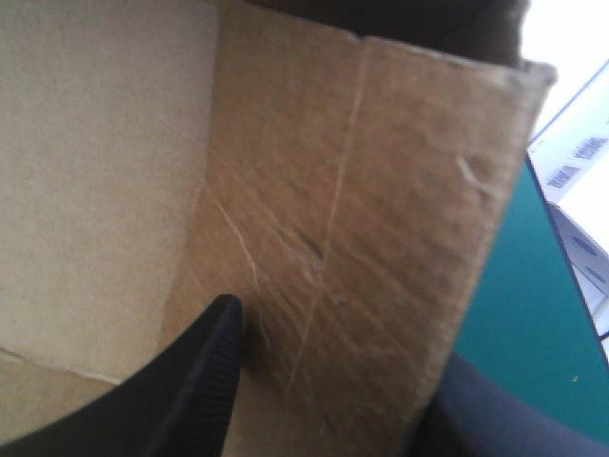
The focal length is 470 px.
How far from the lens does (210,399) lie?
0.293ft

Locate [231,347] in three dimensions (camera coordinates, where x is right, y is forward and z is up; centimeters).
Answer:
(-1.6, 10.6, -3.2)

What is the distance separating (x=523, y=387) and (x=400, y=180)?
0.194 meters

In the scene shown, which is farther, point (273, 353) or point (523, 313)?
point (523, 313)

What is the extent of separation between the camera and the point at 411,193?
79mm

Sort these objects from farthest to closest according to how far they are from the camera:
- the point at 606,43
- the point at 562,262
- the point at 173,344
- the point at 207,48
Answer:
the point at 606,43 → the point at 562,262 → the point at 207,48 → the point at 173,344

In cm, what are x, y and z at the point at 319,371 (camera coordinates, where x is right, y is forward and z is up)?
(0.3, 10.1, -3.5)

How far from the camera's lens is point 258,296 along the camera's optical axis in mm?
123

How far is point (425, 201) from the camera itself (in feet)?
0.251

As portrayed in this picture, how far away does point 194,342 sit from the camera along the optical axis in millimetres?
93

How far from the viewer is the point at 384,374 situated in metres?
0.085

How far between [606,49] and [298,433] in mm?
316

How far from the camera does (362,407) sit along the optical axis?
9.1 cm

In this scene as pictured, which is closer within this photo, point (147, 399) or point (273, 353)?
point (147, 399)

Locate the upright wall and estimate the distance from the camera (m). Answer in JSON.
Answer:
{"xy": [381, 238], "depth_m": 0.085}

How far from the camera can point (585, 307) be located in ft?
0.722

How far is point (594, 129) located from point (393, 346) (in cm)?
24.4

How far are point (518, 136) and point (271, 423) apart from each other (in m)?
0.091
